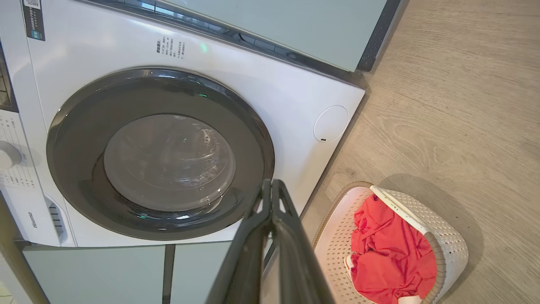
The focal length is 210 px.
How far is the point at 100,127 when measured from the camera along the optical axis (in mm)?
422

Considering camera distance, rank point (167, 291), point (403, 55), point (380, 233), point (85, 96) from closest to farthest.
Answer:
1. point (85, 96)
2. point (380, 233)
3. point (403, 55)
4. point (167, 291)

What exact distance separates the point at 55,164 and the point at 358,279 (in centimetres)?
71.5

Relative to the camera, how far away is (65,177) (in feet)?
1.462

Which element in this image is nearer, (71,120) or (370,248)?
(71,120)

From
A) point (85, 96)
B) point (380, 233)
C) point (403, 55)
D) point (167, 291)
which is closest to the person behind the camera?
point (85, 96)

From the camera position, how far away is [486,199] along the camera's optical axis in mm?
341

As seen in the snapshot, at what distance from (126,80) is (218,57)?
0.176 metres

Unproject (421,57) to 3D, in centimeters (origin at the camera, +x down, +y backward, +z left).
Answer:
(-21.6, -47.6, -35.7)

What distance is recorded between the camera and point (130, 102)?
40.4 centimetres

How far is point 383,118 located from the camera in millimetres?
553

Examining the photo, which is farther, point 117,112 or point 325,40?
point 325,40

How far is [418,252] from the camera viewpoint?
376mm

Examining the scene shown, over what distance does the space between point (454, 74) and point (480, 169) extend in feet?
0.639

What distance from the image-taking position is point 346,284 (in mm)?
489

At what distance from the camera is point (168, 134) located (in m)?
0.496

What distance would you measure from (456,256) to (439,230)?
0.041 meters

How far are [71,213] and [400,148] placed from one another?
834 mm

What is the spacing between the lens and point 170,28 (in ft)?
1.253

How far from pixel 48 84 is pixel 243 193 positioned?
0.481 m

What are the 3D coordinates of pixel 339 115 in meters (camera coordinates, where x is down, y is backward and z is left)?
(-0.096, -0.591, -0.200)

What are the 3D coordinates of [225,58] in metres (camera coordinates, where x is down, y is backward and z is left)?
(-0.189, -0.431, 0.091)

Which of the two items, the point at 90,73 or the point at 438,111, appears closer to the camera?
the point at 90,73
